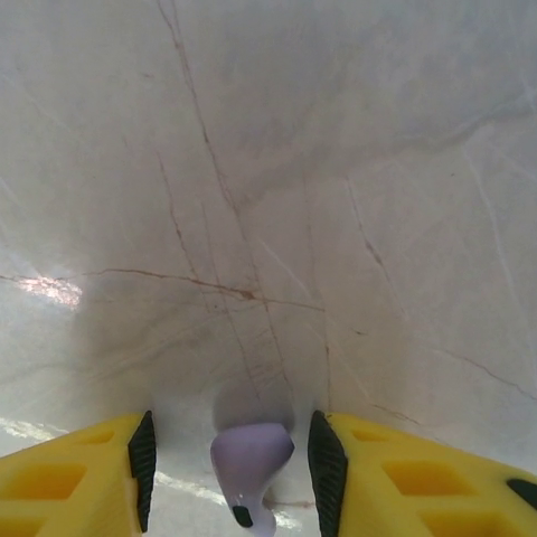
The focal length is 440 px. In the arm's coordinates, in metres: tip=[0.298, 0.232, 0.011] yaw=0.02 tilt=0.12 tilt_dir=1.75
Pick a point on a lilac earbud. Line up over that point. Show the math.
Lilac earbud: at (248, 453)
Where the gripper would land: (232, 435)
Gap right in the picture ≈ 0.003 m
Gap up in the picture ≈ 0.001 m
Picture right, in the arm's axes = (cos(yaw), sin(yaw)) = (cos(0.02), sin(0.02)) = (1.000, 0.020)
Picture up, in the arm's axes = (-sin(yaw), cos(yaw)) = (-0.020, 1.000)
Move = gap right · picture right + gap up · picture up = 0.003 · (1.000, 0.020) + 0.001 · (-0.020, 1.000) = (0.003, 0.001) m
Target = tip + move = (0.298, 0.232) + (0.003, 0.001) = (0.301, 0.233) m
Distance to move = √(0.003² + 0.001²) = 0.003 m
Lined up before moving (within 0.02 m)? 0.003 < 0.02, so yes
